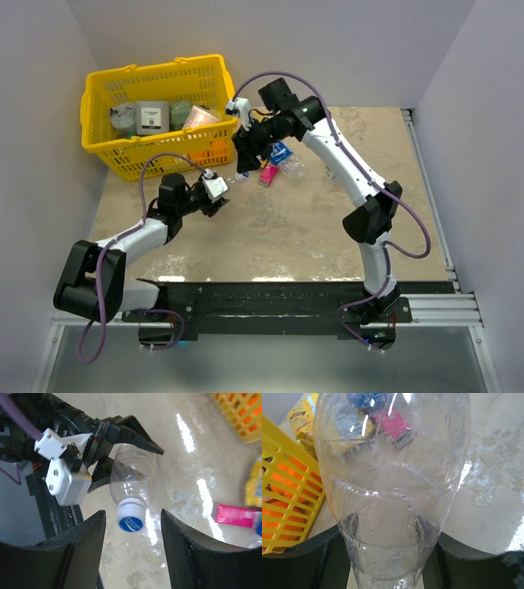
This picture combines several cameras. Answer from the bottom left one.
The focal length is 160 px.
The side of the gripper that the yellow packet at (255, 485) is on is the right.
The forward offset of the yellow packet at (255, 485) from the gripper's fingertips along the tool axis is 0.122m.
